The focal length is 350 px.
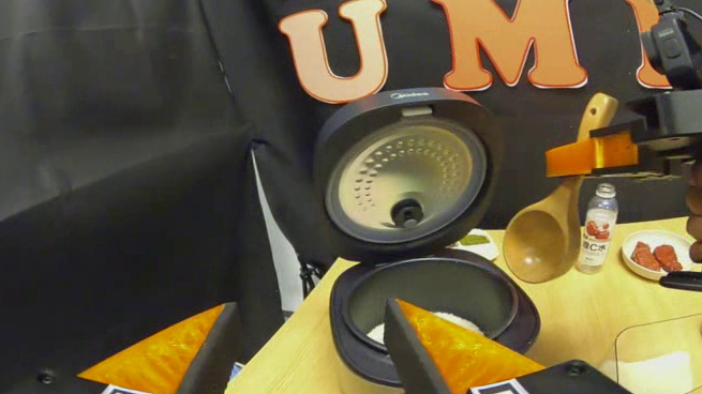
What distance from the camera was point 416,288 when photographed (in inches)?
18.61

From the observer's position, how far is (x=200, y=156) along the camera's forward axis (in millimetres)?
869

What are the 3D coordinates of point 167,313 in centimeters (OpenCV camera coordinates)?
(-45.6, 35.7, 75.0)

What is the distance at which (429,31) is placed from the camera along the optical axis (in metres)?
0.722

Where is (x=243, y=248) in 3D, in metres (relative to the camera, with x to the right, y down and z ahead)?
(-0.348, 0.201, 1.082)

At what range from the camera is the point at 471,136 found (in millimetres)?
357

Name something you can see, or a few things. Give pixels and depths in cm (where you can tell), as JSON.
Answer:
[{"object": "clear container", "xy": [663, 365]}, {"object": "wooden spoon", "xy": [543, 236]}, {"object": "rice cooker", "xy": [466, 287], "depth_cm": 44.2}]

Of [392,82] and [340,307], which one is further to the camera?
[392,82]

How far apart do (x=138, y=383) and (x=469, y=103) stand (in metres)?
0.349

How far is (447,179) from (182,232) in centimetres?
69.4

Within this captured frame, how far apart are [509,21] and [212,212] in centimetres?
96.6

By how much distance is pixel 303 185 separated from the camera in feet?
3.771

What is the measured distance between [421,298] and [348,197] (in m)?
0.214

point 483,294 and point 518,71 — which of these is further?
point 518,71

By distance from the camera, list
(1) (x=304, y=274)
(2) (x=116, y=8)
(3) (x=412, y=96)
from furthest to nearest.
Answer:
(1) (x=304, y=274) → (2) (x=116, y=8) → (3) (x=412, y=96)

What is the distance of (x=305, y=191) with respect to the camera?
1159 millimetres

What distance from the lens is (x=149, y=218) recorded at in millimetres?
701

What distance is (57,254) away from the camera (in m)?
0.470
